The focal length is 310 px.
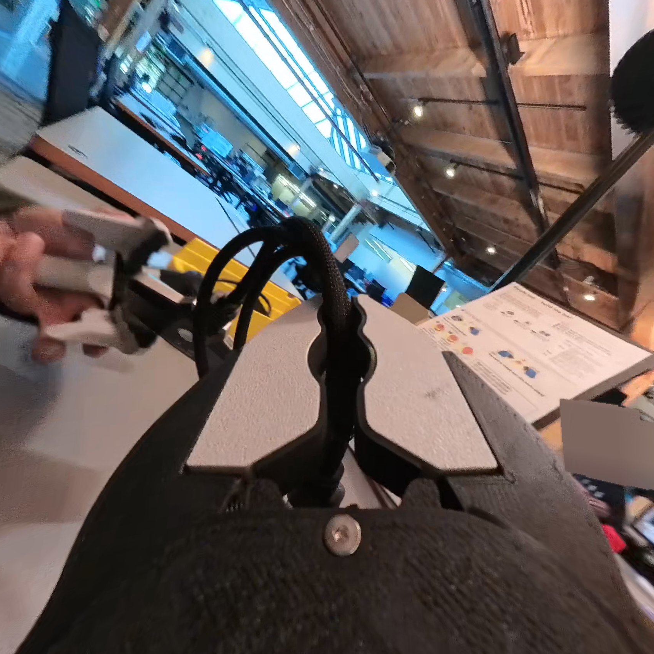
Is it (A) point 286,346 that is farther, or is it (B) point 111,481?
(A) point 286,346

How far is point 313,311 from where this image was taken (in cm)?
11.4

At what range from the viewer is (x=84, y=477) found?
25.1 centimetres

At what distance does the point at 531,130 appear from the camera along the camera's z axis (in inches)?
133.92

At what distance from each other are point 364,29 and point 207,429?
565.1cm

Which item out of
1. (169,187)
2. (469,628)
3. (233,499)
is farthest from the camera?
(169,187)

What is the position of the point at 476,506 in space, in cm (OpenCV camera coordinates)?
(2.8, 3.3, 5.7)

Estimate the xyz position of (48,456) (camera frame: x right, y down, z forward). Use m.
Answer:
(-0.206, 0.096, 0.246)

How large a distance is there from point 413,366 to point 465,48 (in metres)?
4.46

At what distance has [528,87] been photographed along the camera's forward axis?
295.3 cm

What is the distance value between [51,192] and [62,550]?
620 mm

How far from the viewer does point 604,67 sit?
6.806 feet

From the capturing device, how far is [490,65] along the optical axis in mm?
2577

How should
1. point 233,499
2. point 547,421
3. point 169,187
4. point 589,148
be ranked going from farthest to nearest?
point 589,148 > point 169,187 > point 547,421 > point 233,499

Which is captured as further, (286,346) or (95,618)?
(286,346)

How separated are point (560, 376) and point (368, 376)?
55.9 centimetres

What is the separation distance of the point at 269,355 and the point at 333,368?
29mm

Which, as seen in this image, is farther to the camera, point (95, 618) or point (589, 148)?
point (589, 148)

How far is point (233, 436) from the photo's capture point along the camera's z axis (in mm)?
72

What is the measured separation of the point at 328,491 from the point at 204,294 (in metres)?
0.11

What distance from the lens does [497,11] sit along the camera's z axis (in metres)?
2.56

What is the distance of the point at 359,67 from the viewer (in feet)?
14.95

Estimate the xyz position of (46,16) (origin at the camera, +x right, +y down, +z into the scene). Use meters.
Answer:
(-3.731, -4.158, 4.238)
